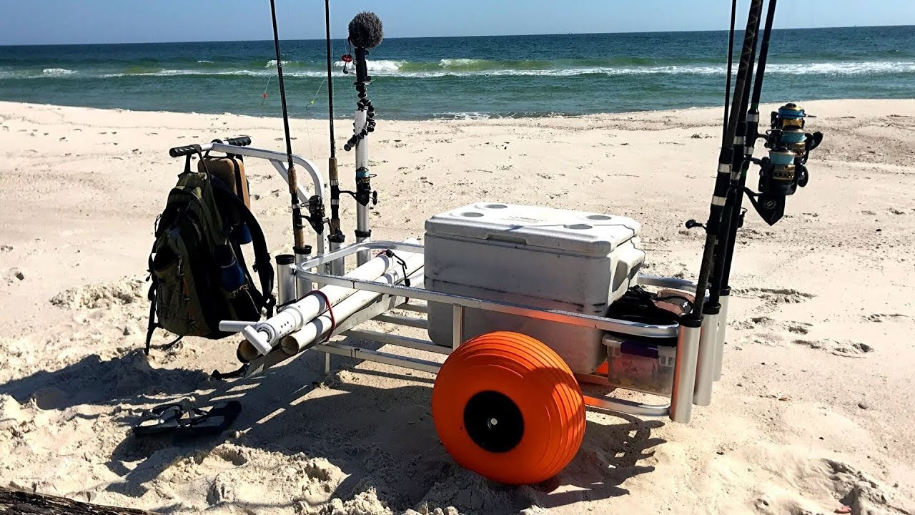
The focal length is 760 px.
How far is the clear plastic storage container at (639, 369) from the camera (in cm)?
332.8
